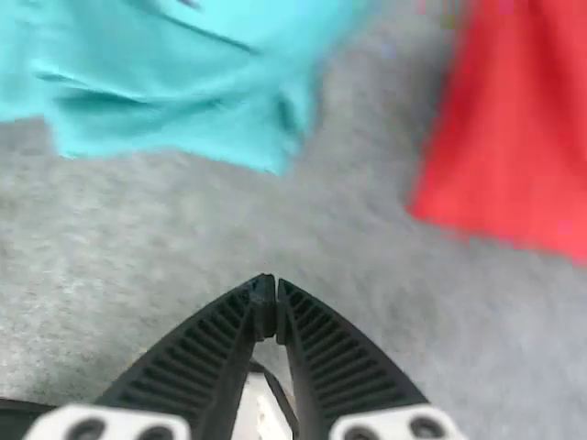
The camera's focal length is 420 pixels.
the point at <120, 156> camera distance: 8.2 inches
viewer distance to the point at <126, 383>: 3.3 inches
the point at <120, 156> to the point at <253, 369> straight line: 5.7 inches
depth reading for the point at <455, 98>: 7.7 inches
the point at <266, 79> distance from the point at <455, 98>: 3.5 inches
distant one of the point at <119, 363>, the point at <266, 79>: The point at <119, 363>
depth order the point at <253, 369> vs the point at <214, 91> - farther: The point at <253, 369>
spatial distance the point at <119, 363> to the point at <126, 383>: 7.5 inches
